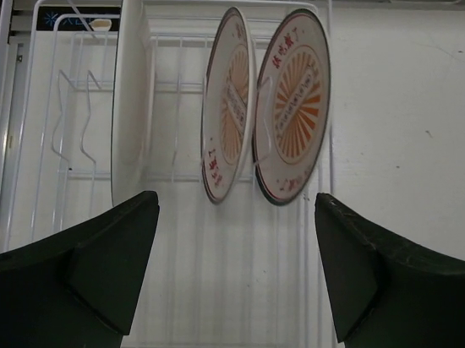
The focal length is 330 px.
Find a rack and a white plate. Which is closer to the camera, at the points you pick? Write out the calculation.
Rack: at (234, 290), depth ≈ 38.2 cm
White plate: at (292, 106), depth ≈ 30.2 cm
Depths: 30.2 < 38.2
Closer to the camera: white plate
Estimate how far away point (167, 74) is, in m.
0.420
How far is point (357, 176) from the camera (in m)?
0.404
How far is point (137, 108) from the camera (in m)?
0.267
